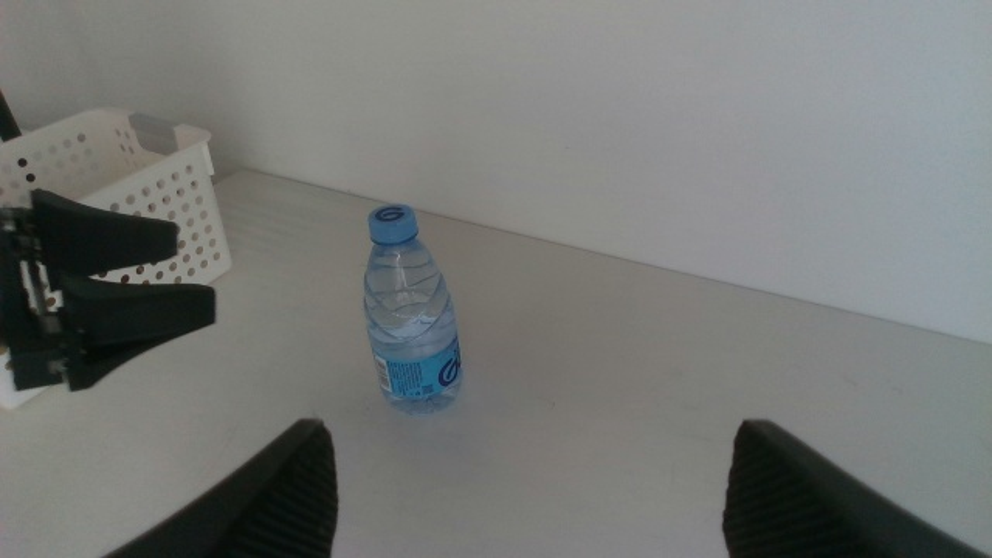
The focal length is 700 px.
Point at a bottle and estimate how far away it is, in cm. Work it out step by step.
Location: (414, 316)
Endpoints: (365, 316), (452, 299)
Apparent span = sqrt((452 - 365)^2 + (316 - 299)^2) = 89 px
Physical span: about 6.3 cm
Distance from the camera = focal length * physical span / apparent span = 700 * 6.3 / 89 = 49.6 cm
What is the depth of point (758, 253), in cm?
62.0
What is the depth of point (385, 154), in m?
0.773
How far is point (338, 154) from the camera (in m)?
0.810
